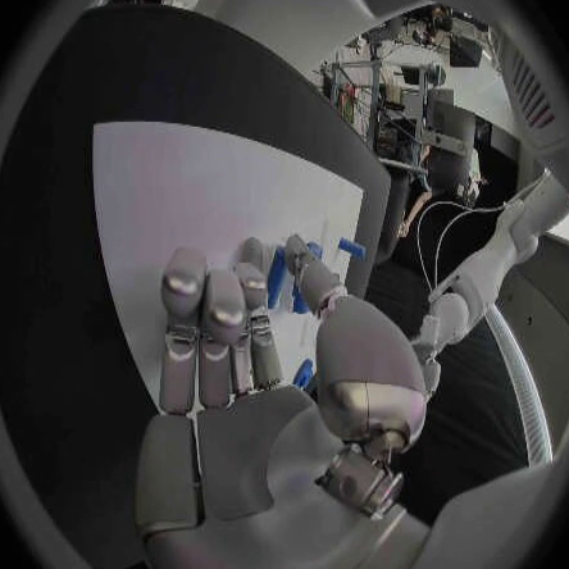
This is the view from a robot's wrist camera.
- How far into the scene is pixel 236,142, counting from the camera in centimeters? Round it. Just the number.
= 10
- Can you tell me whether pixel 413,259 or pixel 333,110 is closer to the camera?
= pixel 333,110
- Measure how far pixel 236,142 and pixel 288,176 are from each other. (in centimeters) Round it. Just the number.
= 6
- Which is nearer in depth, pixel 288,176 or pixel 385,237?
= pixel 288,176
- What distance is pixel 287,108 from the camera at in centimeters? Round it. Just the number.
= 12
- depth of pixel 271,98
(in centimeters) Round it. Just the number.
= 11
